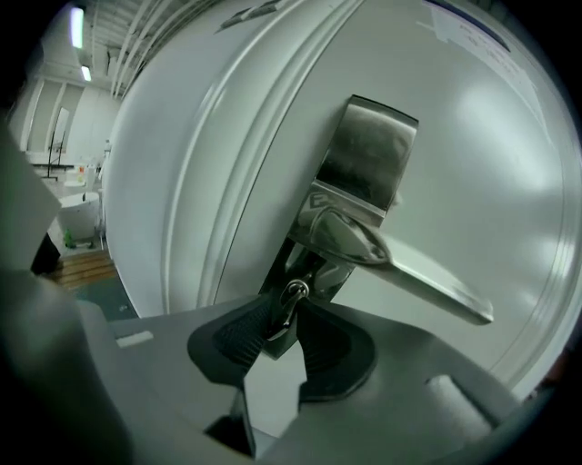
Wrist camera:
Tell me if the surface at column 358, row 162 is nearer to the camera than 6 centimeters.

no

From the camera's point of view, is the steel lock plate at column 369, row 163 more than 6 centimeters away?

yes

nearer the camera? the surface at column 243, row 253 or the surface at column 249, row 156
Tell me briefly.

The closer one is the surface at column 249, row 156.

Measure the straight-line distance from the steel lock plate at column 369, row 163 to the surface at column 243, row 253. A rough figure will do. Tell me briefly.

Looks like 16 centimeters.

Given 19 centimeters, is the surface at column 229, row 190 nearer the camera than that?

yes

